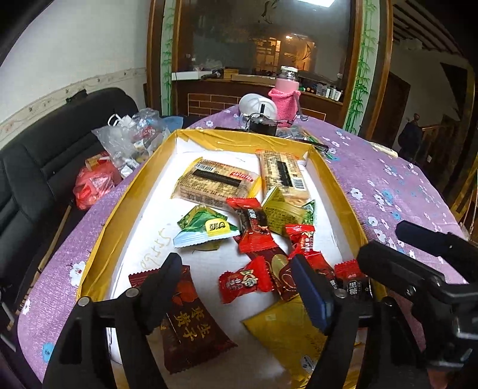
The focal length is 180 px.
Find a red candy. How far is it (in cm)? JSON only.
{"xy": [244, 281], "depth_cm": 13.2}
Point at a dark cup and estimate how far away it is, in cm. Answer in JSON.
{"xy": [263, 124], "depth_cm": 32.9}
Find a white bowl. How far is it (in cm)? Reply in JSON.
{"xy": [253, 104], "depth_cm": 41.1}
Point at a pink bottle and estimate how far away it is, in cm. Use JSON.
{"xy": [283, 95], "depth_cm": 41.5}
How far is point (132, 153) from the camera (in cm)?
79.1
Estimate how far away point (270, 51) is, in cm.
96.9
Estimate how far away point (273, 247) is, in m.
0.17
